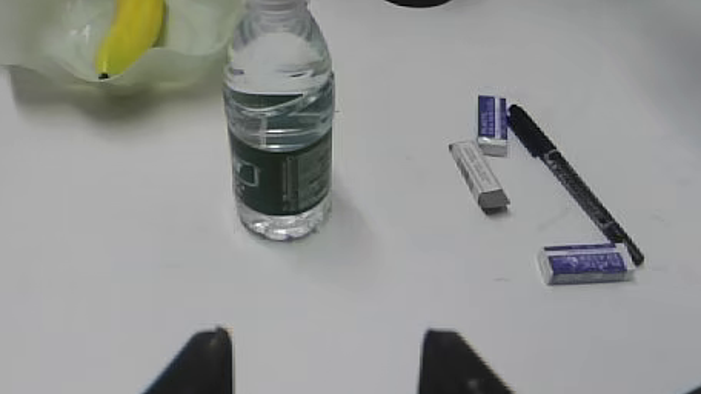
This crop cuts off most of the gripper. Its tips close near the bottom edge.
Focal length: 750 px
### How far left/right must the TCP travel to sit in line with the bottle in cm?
1.8 cm to the left or so.

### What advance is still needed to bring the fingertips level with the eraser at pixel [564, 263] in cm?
28.6 cm.

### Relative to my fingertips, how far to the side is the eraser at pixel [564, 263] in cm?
It's 14.2 cm to the right.

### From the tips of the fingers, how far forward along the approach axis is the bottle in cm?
26.0 cm along the approach axis.

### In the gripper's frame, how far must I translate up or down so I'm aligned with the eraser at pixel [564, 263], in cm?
It's 12.7 cm down.

